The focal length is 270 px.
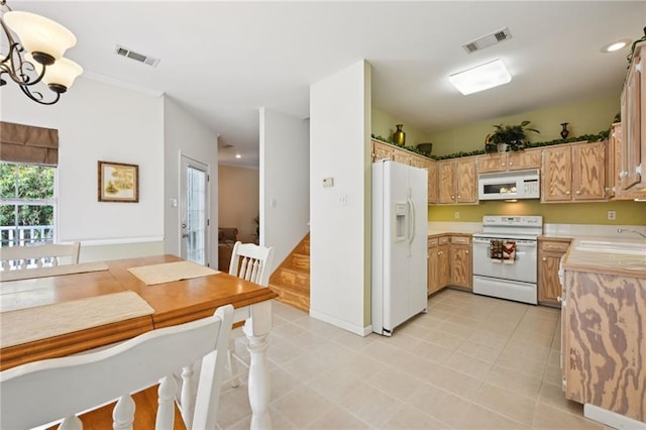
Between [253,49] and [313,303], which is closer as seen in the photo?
[253,49]

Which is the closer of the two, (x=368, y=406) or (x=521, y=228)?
(x=368, y=406)

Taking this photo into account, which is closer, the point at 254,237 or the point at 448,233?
the point at 448,233

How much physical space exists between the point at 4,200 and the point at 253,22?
110 inches

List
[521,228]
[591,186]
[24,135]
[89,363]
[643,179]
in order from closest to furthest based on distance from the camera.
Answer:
1. [89,363]
2. [643,179]
3. [24,135]
4. [591,186]
5. [521,228]

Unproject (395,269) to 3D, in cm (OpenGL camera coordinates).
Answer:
(75, -56, -285)

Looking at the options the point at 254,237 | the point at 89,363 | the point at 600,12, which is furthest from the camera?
the point at 254,237

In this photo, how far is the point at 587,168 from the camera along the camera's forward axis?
11.4ft

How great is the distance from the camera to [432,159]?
468 cm

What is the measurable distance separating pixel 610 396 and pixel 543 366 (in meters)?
0.61

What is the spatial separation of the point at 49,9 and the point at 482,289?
5399 millimetres

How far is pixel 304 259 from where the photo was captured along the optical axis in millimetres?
4227

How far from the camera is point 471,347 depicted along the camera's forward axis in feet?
8.20

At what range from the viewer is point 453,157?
15.0 feet

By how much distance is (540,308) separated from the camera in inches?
137

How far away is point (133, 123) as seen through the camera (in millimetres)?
3291

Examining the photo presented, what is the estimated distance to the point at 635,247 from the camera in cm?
247

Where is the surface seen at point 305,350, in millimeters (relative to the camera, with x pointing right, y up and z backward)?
(-158, -1217, -2463)

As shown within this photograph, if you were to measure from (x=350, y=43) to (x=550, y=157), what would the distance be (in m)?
3.18

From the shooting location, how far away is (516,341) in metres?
2.61

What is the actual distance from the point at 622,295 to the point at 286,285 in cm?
342

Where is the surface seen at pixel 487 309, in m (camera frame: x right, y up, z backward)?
(2.07, -1.19, -3.46)

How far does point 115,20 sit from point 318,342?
3.21 m
